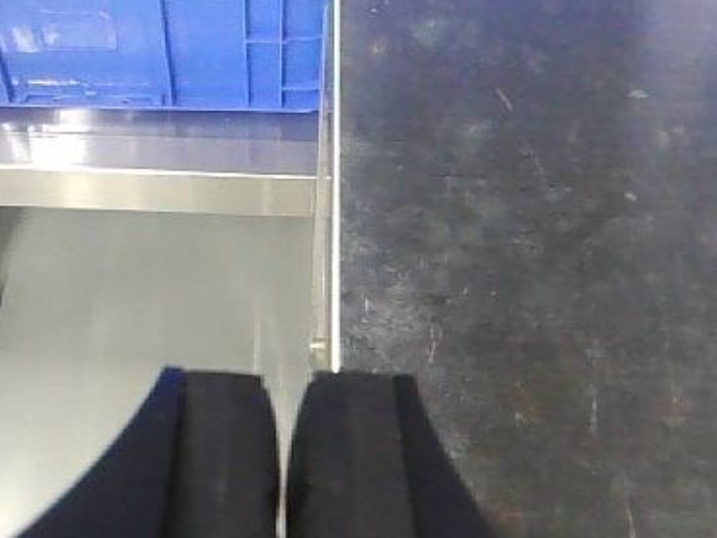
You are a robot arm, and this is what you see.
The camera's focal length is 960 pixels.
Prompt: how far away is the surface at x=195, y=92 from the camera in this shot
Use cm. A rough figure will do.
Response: 80 centimeters

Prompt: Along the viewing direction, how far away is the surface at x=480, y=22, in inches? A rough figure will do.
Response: 13 inches

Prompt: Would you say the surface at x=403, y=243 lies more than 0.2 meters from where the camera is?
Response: yes

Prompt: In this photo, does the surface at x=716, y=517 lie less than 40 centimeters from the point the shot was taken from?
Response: yes

